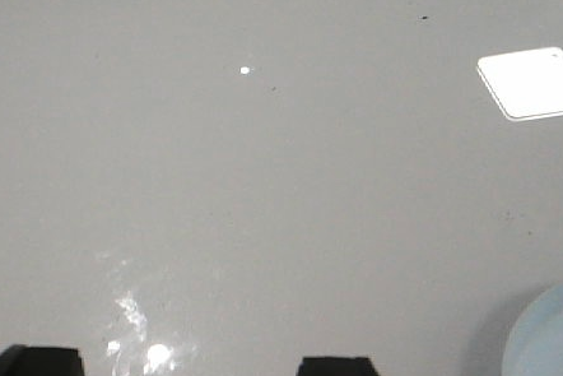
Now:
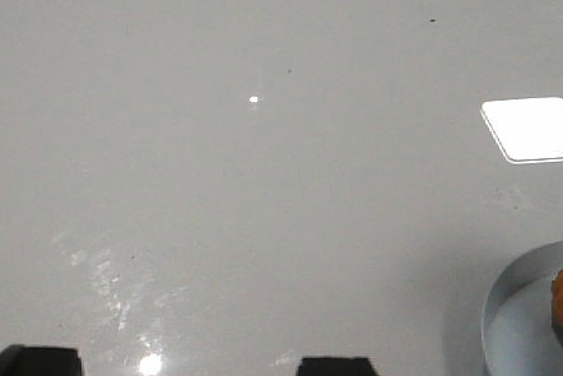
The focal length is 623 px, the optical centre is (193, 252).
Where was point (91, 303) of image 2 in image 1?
out of view
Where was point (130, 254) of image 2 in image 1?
[115, 317]
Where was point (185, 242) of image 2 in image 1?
[173, 299]
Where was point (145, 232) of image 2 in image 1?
[130, 290]
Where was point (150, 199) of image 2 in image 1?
[133, 250]
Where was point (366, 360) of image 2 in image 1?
on the gripper
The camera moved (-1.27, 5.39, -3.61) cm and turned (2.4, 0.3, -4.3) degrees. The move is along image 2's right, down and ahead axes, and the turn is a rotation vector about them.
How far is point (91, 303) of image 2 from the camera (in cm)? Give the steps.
In image 1: out of view, so can't triangulate
Depth ≈ 41.6 cm
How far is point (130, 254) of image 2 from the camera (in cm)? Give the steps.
In image 1: (115, 317)
Lens distortion: small
With the camera's turn undone = (115, 317) rotated by (-2.4, -0.3, 4.3) degrees = (106, 337)
Disparity in y = 337 - 254 = 83 px
Pixels from centre = 337 - 252 = 85 px
Depth = (focal length · move down - pixels from centre · move ahead) / disparity = (623 · 5.39 - 85 · (-3.61)) / 83 = (3357.97 - (-306.85)) / 83 = 3664.82 / 83 = 44.2 cm
